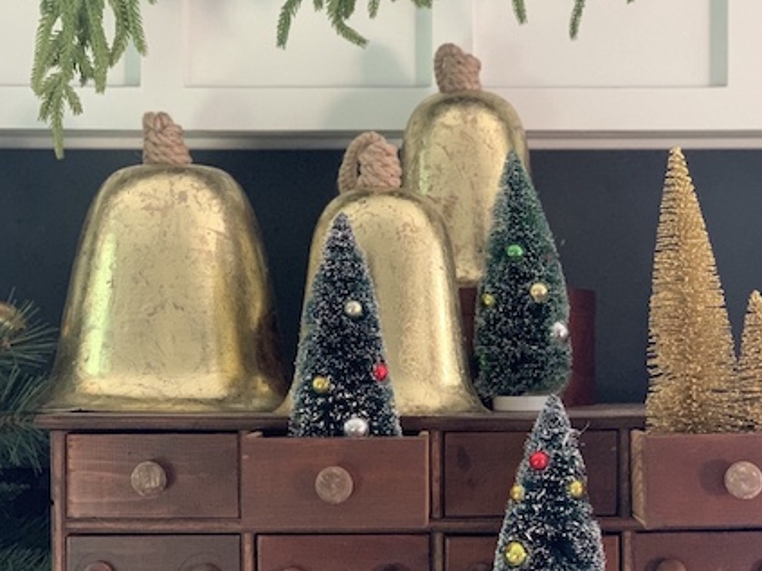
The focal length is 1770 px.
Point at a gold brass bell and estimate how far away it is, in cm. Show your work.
Position in the image: (168, 298)
Edge pixels: (161, 409), (175, 128)
Span in pixels = sqrt((175 - 161)^2 + (409 - 128)^2) = 281 px
Physical span ≈ 25.6 cm
Depth = focal length * physical span / span in pixels = 1770 * 25.6 / 281 = 161.3 cm
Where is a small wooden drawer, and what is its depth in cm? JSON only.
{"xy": [734, 480], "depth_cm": 142.7}
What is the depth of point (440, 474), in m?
1.521
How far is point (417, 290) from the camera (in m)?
1.572
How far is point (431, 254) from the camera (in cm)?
157.8
